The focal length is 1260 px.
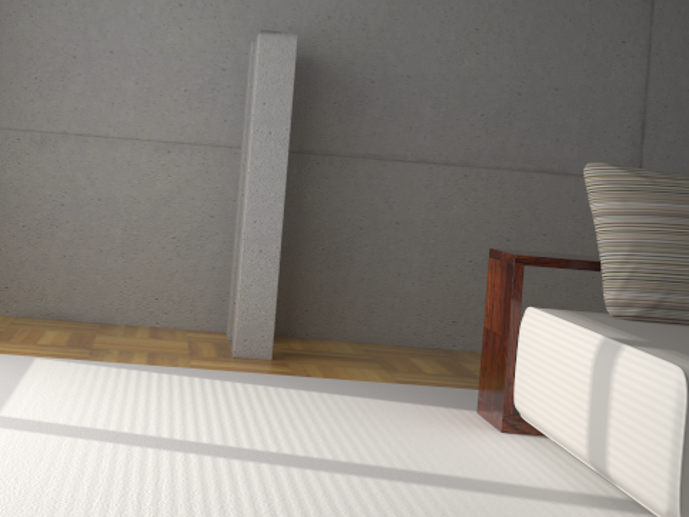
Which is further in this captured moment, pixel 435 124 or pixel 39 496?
pixel 435 124

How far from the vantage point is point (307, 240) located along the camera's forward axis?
748cm

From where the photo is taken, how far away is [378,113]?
295 inches

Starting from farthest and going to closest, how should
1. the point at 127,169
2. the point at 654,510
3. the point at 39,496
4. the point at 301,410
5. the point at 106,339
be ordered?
1. the point at 127,169
2. the point at 106,339
3. the point at 301,410
4. the point at 654,510
5. the point at 39,496

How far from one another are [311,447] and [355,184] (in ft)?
10.2

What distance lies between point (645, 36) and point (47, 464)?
5.01 metres

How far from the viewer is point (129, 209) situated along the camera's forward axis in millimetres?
7321

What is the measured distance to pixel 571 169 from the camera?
7.67 m

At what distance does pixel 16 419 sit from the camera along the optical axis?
179 inches

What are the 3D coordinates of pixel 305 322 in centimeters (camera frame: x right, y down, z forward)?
(-23, 37, 752)

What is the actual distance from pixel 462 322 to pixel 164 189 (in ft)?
6.34

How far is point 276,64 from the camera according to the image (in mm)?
6427

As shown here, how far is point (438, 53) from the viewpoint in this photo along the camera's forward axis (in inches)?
295

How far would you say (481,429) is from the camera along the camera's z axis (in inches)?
208

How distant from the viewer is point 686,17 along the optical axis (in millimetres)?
7700

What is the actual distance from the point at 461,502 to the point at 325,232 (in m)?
3.59

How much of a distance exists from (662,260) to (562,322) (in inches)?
21.4

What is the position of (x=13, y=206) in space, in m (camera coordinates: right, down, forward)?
(-1.93, -0.30, 7.22)

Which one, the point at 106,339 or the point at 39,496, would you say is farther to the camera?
the point at 106,339

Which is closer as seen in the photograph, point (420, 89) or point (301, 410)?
point (301, 410)

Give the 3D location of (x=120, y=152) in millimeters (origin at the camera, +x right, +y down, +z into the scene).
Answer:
(-1310, -619, 7287)

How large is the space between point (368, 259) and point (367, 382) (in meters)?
1.50

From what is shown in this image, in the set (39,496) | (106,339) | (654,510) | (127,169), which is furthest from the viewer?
(127,169)
